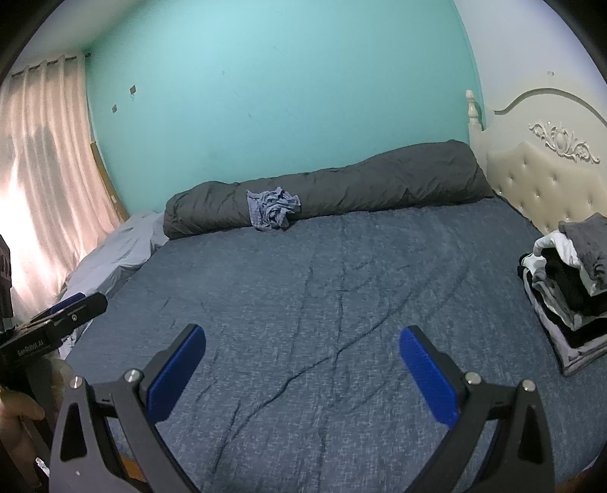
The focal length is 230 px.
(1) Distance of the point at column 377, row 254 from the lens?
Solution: 30.5 inches
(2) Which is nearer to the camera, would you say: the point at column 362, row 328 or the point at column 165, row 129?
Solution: The point at column 362, row 328
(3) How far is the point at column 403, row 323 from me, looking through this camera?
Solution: 20.4 inches
